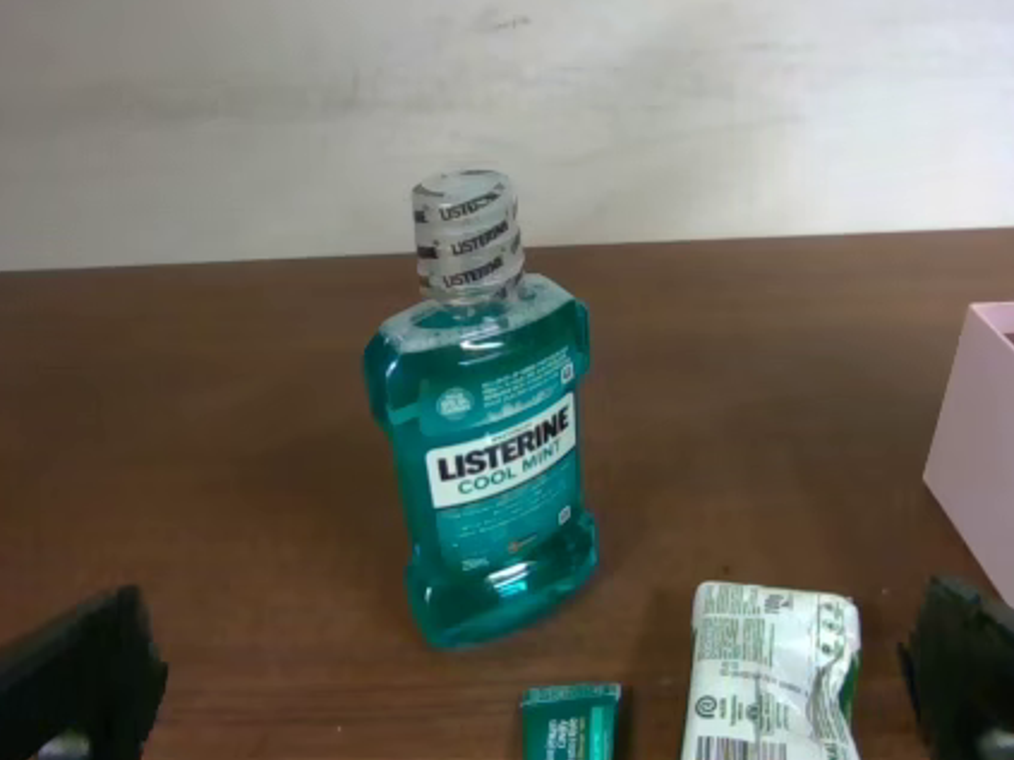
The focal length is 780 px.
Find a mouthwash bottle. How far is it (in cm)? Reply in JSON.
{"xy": [475, 360], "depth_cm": 23.8}
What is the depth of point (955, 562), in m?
0.320
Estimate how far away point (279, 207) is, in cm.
61.0
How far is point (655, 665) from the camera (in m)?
0.286
